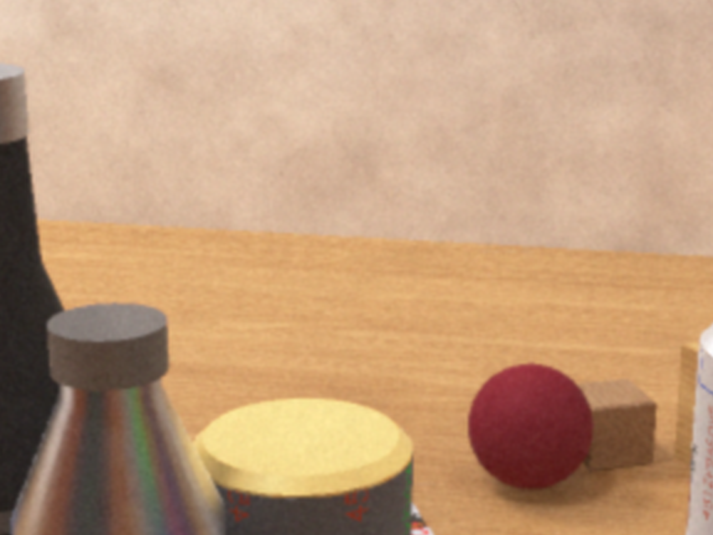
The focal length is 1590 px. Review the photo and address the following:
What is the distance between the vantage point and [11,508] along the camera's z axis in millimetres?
437

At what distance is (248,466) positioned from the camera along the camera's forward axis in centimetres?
44.7

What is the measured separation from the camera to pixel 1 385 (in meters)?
0.431

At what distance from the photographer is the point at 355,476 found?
445mm
